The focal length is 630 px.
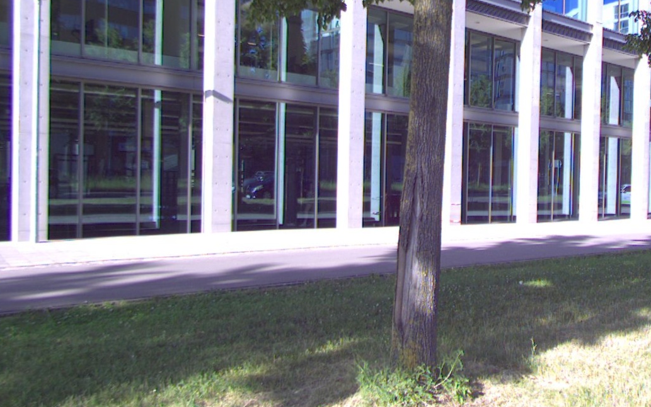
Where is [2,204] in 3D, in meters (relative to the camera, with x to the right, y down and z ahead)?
(-7.42, 0.01, 15.88)

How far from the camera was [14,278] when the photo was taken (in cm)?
908

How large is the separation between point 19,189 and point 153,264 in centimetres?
408

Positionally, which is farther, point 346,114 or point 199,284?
point 346,114

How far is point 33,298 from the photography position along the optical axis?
25.5 ft

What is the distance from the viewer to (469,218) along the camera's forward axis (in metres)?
22.0

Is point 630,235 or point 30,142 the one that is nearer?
point 30,142

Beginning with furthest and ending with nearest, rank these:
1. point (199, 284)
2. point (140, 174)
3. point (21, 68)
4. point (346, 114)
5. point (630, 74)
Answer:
point (346, 114) > point (630, 74) > point (140, 174) > point (21, 68) > point (199, 284)

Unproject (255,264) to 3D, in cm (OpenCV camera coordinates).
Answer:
(-109, 95, 1045)

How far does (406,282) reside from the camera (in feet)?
28.5

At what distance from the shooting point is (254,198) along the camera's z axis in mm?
33061

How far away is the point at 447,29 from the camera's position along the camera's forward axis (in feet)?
13.2

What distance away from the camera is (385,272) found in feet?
32.2

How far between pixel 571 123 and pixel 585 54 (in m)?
3.05

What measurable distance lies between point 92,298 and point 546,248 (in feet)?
30.5

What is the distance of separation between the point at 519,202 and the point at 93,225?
13.2m

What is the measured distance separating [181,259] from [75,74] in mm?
6347

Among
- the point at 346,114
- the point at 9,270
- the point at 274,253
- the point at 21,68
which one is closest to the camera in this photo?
the point at 9,270

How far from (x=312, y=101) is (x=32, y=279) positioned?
35.1ft

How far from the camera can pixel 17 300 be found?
770 cm

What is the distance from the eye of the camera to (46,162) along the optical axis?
13.0 metres

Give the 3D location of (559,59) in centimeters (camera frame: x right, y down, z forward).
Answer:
(1045, -620, 2666)

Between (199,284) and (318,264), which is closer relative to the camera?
(199,284)
